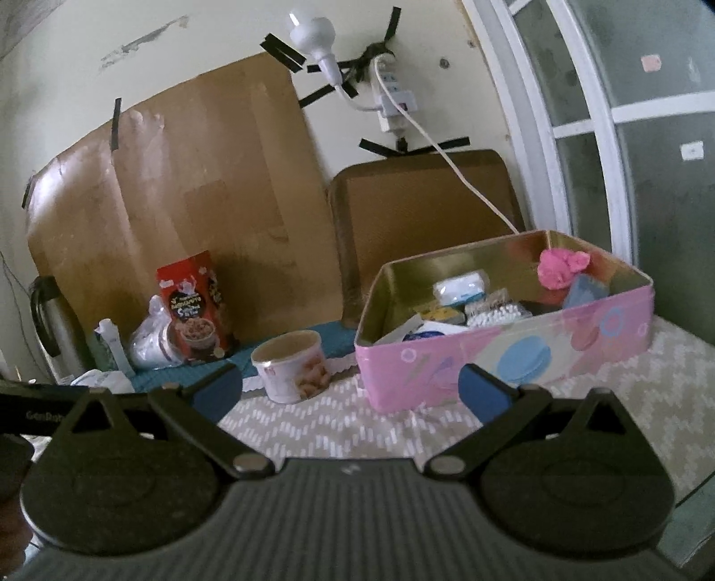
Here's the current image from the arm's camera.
**Question:** I need to know if the spot at (518, 362) is closer than 100 mm to the camera. Reply YES or NO.
**Answer:** NO

**Question:** Say how far the spot at (195, 354) is from the white packet at (460, 286). I need it in mm.
**Answer:** The white packet at (460, 286) lies at a distance from the spot at (195, 354) of about 442 mm.

**Question:** Give me the depth of the white packet at (460, 286). I need it in mm.
**Answer:** The distance between the lens and the white packet at (460, 286) is 397 mm.

**Question:** Give me the depth of the spot at (216, 23). I need it in mm.
**Answer:** Looking through the camera, the spot at (216, 23) is about 485 mm away.

**Question:** Depth reading at the spot at (274, 449) in mm?
**Answer:** The distance from the camera to the spot at (274, 449) comes out to 264 mm.

**Question:** Please report how much more distance separates the camera from the spot at (216, 102) than from the spot at (540, 310). I need it in mm.
**Answer:** Relative to the spot at (540, 310), the spot at (216, 102) is further back by 193 mm.

**Question:** The spot at (227, 194) is less than 400 mm from camera, true? Reply YES or NO.
**Answer:** NO

**Question:** Quick one: depth of the spot at (195, 354) in mm?
**Answer:** The spot at (195, 354) lies at roughly 527 mm from the camera.

